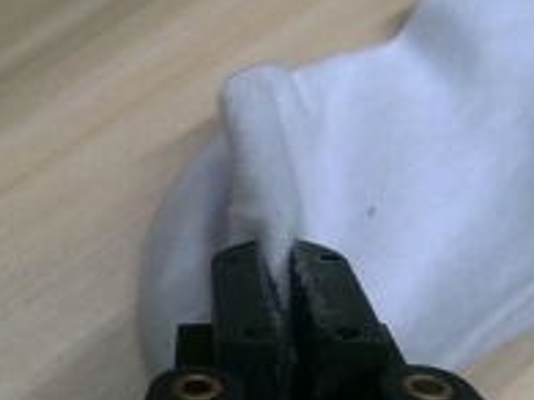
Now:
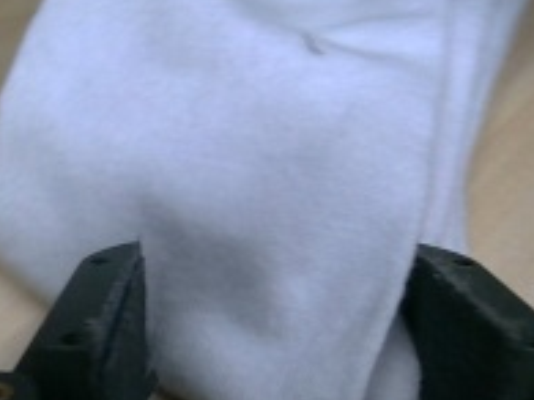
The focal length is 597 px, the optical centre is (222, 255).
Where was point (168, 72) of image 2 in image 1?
out of view
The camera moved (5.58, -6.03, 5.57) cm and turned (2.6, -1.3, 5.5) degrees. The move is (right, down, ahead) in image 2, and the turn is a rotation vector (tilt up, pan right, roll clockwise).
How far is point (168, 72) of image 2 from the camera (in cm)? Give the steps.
Match in image 1: out of view, so can't triangulate
Depth ≈ 9.5 cm
